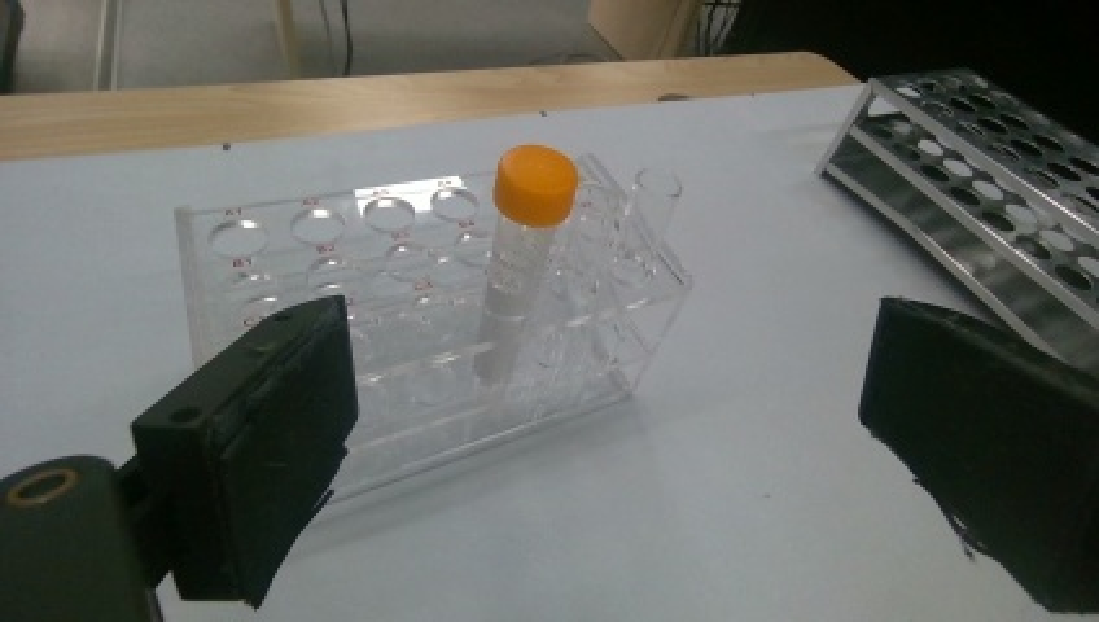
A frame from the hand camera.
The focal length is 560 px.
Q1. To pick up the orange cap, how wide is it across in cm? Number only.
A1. 2.0

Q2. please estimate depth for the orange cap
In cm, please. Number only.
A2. 14.0

